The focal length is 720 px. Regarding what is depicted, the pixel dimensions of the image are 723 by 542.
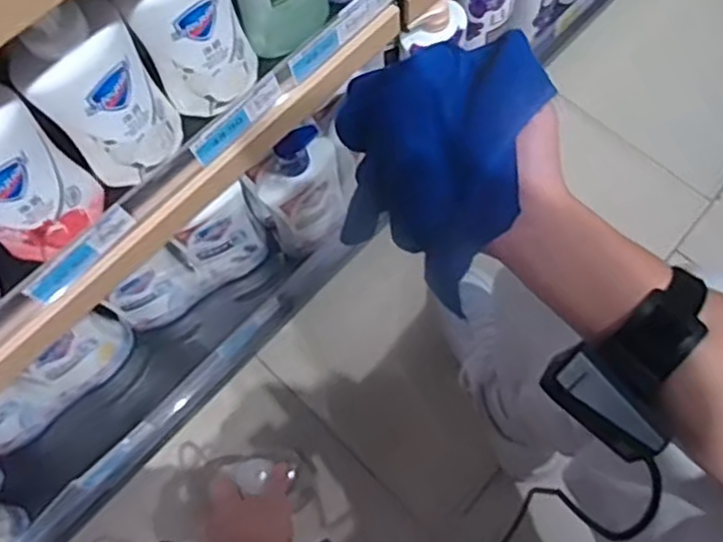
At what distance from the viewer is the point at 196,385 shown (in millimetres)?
943

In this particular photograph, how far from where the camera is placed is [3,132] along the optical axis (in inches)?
18.83

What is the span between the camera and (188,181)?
635 mm

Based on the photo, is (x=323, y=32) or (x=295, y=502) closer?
(x=323, y=32)

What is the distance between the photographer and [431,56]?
45.1 cm

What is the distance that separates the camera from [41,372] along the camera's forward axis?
836 millimetres

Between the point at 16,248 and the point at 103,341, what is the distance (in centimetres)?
32.6

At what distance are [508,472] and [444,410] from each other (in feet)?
0.361

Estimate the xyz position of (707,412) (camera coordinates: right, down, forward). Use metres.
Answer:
(0.193, 0.076, 0.417)

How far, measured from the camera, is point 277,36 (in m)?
0.637

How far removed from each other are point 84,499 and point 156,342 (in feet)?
0.657

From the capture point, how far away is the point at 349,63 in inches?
26.93

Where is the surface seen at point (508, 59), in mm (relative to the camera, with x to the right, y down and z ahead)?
(93, -135, 437)

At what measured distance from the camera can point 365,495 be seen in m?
1.012

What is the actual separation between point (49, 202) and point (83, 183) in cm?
4.4

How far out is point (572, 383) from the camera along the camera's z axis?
0.419 metres

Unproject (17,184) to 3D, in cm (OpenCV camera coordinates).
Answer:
(-24.8, -6.5, 51.3)

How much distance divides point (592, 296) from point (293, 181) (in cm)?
43.5

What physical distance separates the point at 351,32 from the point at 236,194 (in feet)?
0.841
